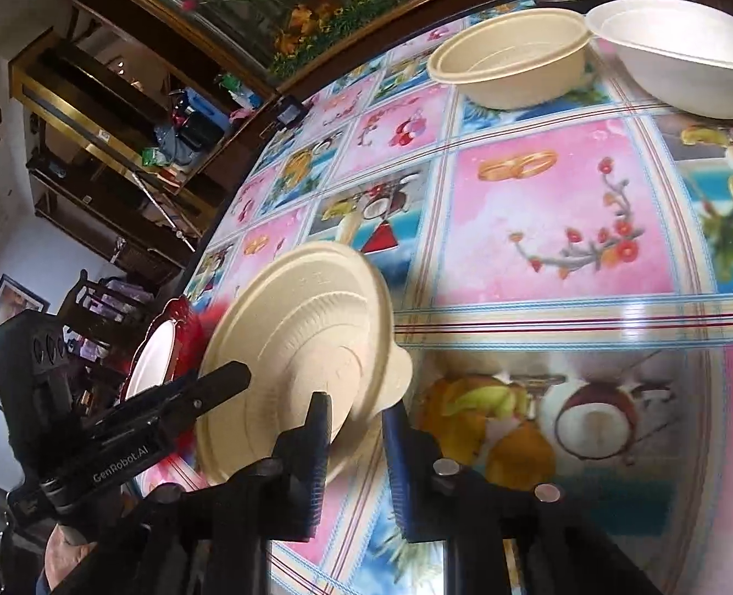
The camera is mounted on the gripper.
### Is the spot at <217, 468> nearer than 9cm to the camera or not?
no

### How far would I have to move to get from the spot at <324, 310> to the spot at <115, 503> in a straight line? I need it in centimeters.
approx. 17.7cm

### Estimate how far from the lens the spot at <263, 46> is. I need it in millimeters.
approx. 1173mm

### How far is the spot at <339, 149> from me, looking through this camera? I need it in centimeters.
approx. 37.0cm

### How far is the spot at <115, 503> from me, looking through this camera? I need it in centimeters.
approx. 12.7cm

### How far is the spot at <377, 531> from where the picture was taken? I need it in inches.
approx. 5.0in

